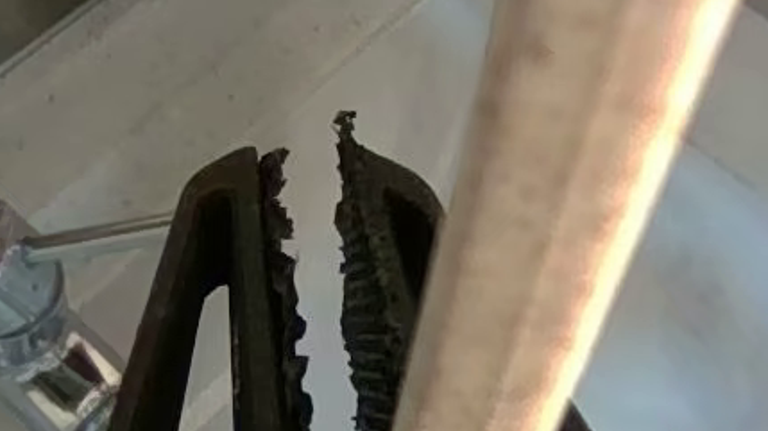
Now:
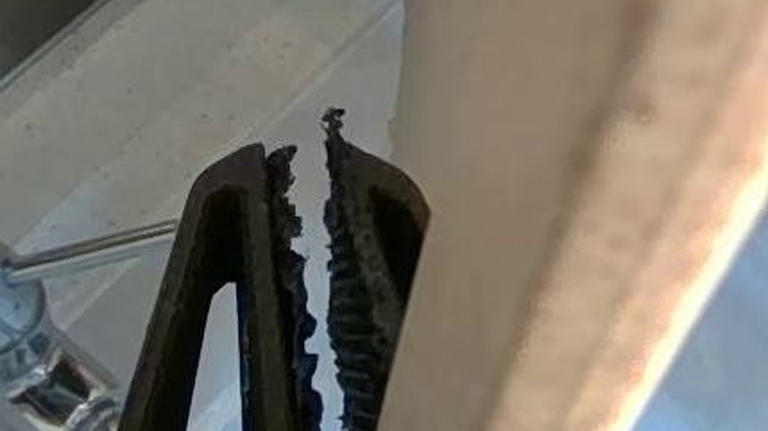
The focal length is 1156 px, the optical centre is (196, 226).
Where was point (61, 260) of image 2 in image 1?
[75, 243]
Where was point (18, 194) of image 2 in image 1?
[37, 167]
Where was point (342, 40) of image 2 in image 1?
[375, 26]
